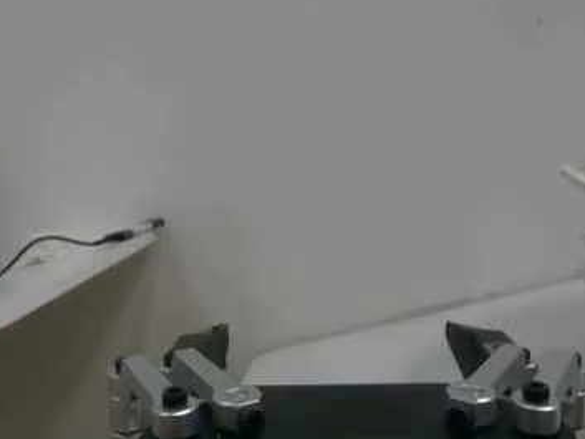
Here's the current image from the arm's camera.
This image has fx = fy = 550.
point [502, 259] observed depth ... 703 mm.
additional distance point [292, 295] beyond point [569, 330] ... 193 mm.
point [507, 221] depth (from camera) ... 693 mm.
